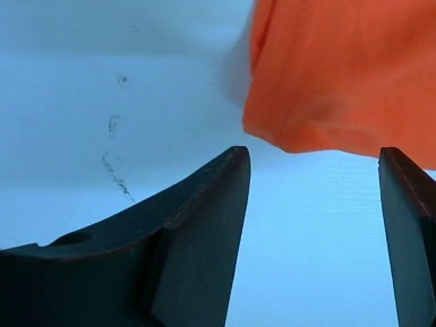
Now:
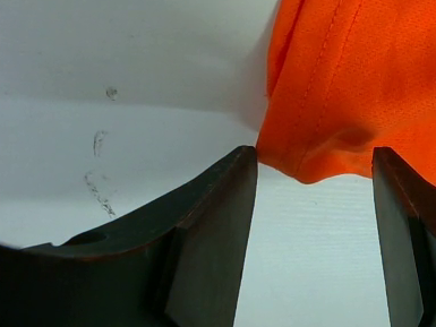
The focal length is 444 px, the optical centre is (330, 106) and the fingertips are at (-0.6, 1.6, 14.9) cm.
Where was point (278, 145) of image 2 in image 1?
[260, 117]
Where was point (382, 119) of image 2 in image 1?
[352, 92]
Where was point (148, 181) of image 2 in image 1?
[159, 162]
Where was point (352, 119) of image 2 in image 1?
[326, 93]
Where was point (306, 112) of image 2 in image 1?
[284, 87]
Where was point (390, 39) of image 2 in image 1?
[353, 21]
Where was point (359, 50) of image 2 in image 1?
[327, 33]
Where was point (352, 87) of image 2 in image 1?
[324, 65]
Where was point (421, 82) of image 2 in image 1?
[384, 57]
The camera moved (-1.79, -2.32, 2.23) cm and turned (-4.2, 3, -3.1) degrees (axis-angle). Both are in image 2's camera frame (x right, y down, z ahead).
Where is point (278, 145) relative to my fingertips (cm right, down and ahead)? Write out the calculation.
Match in image 1: (260, 117)
Lens distortion: small
With the camera's turn undone = (260, 117) rotated by (4.2, -3, 3.1) degrees = (236, 80)
Shift in y = 80 − 145 = -65 px
Pixels from centre = 80 − 106 = -26 px
Depth = (focal length × move down − pixels from centre × move ahead) / shift = (444 × (-2.32) − (-26) × 2.23) / (-65) = (-1030.08 − (-57.98)) / (-65) = -972.1 / (-65) = 15.0 cm
Right of the camera = (x − centre x) × depth / focal length = (278 − 330) × 15.0 / 444 = -1.8 cm
Down from the camera = (y − centre y) × depth / focal length = (145 − 106) × 15.0 / 444 = 1.3 cm
Offset = (right, down, depth) − fingertips = (-1.8, 1.3, 15.0) − (-0.6, 1.6, 14.9) = (-1.2, -0.3, 0.1) cm
If I closed now, would that point be between the fingertips? yes
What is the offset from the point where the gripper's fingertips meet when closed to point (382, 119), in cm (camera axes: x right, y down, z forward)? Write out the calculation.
Match in image 1: (352, 92)
Lens distortion: small
With the camera's turn undone = (352, 92) rotated by (4.2, -3, 3.1) degrees = (330, 60)
Shift in y = 60 − 119 = -59 px
Pixels from centre = 60 − 106 = -46 px
Depth = (focal length × move down − pixels from centre × move ahead) / shift = (444 × (-2.32) − (-46) × 2.23) / (-59) = (-1030.08 − (-102.58)) / (-59) = -927.5 / (-59) = 15.7 cm
Right of the camera = (x − centre x) × depth / focal length = (382 − 330) × 15.7 / 444 = 1.8 cm
Down from the camera = (y − centre y) × depth / focal length = (119 − 106) × 15.7 / 444 = 0.5 cm
Offset = (right, down, depth) − fingertips = (1.8, 0.5, 15.7) − (-0.6, 1.6, 14.9) = (2.4, -1.1, 0.8) cm
If I closed now, would that point be between the fingertips? maybe
